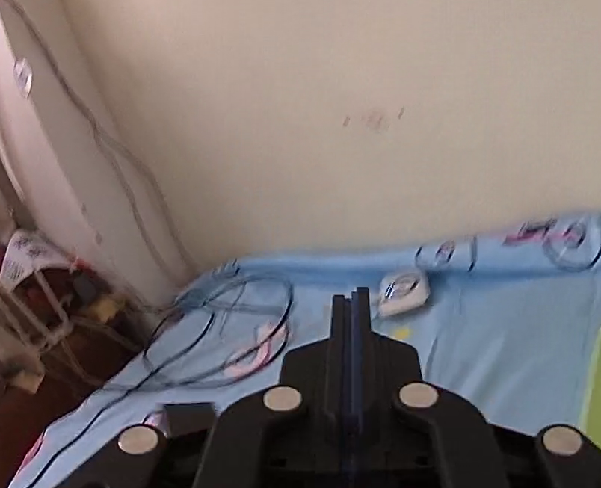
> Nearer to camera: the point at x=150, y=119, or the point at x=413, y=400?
the point at x=413, y=400
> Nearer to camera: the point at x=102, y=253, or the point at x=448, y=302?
the point at x=448, y=302
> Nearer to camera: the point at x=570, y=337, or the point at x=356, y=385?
the point at x=356, y=385
